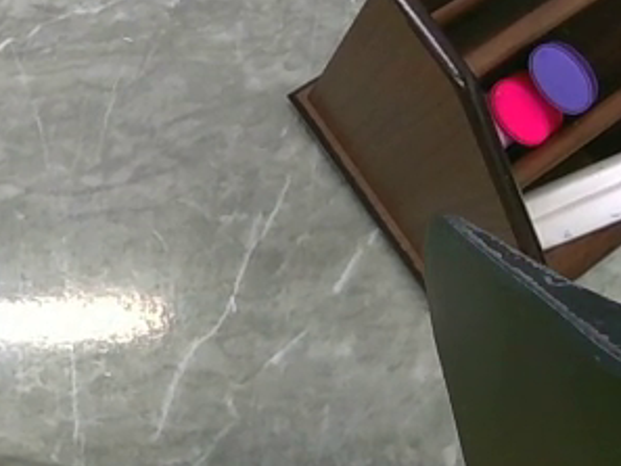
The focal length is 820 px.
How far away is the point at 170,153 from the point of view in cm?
38.5

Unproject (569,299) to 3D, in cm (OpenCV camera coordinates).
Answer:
(3.2, 0.8, 10.6)

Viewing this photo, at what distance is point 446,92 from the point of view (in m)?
0.28

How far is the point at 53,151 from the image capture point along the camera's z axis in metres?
0.37

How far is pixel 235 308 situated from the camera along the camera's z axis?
379mm

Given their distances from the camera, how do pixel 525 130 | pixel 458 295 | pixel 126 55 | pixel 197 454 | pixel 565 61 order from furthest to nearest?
1. pixel 126 55
2. pixel 197 454
3. pixel 525 130
4. pixel 565 61
5. pixel 458 295

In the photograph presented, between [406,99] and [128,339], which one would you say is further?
[128,339]

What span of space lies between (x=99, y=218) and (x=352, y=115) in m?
0.12

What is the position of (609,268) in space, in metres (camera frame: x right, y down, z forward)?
(0.145, 0.016, 0.421)

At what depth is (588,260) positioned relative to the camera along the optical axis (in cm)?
40.3

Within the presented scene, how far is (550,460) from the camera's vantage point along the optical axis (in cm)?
10.0

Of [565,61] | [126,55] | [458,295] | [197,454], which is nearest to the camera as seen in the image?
[458,295]

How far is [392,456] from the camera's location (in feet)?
1.26

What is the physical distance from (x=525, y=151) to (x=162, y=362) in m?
0.18

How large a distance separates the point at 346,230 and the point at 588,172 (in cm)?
11.2

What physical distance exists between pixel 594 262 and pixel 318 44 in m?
0.17

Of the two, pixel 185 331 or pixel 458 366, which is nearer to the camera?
pixel 458 366

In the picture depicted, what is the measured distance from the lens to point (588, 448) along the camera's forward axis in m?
0.09

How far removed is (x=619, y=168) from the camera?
33.8cm

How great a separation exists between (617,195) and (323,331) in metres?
0.14

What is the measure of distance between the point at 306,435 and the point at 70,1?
23.5 centimetres

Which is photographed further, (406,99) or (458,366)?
(406,99)

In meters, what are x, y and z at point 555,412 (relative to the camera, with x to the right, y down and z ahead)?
(0.027, 0.020, 0.098)
